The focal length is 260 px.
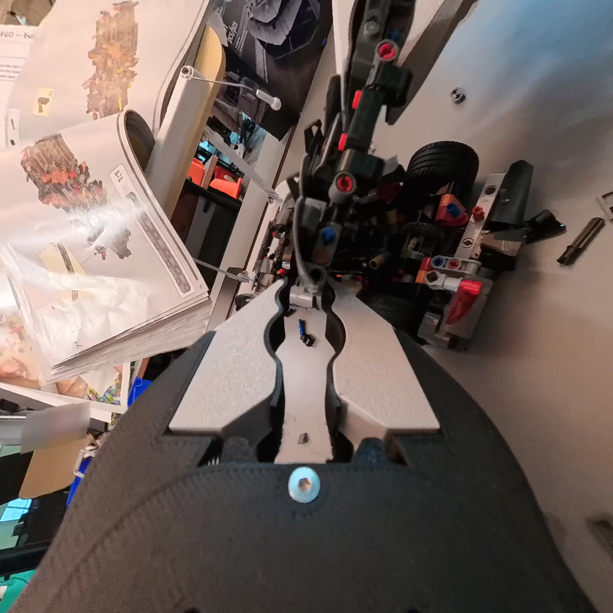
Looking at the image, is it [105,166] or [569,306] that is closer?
[569,306]

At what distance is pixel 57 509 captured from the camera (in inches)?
86.08

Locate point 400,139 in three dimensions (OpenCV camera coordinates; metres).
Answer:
(0.091, -0.161, 0.248)

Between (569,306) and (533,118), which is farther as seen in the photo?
(533,118)

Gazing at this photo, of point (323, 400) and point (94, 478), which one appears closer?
point (94, 478)

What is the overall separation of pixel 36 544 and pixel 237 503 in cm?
100.0

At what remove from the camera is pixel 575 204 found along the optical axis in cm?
13.2

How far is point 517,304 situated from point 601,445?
6.8 cm

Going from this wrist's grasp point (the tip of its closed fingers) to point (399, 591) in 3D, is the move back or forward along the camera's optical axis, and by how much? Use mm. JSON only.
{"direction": "back", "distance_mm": 114}

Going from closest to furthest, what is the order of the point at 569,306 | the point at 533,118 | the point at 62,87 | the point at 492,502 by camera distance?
1. the point at 492,502
2. the point at 569,306
3. the point at 533,118
4. the point at 62,87

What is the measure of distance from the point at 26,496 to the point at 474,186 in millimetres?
2310

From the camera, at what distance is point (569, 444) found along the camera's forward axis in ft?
0.365

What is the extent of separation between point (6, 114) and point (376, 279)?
442 millimetres

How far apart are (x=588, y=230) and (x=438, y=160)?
0.083 m

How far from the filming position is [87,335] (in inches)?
9.80

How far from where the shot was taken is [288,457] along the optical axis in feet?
0.804

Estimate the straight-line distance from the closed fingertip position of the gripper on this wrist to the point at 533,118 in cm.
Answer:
17.4

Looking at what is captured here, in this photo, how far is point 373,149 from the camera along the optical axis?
27.2 centimetres

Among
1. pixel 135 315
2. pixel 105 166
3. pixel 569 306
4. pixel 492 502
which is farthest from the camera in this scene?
pixel 135 315

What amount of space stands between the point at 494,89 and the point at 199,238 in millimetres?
1279

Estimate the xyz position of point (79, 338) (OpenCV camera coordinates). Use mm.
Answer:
(-222, 31, 251)

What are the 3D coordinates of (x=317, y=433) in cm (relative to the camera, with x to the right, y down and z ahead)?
(1.0, 11.1, 22.5)

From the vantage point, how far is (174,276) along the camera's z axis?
0.723ft

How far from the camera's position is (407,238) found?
170 mm

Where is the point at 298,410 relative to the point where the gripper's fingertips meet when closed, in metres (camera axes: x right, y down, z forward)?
(-0.007, 0.117, 0.100)

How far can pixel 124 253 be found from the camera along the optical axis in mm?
223

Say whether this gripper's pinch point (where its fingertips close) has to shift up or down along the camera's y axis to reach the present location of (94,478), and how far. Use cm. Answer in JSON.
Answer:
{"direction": "down", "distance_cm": 5.1}
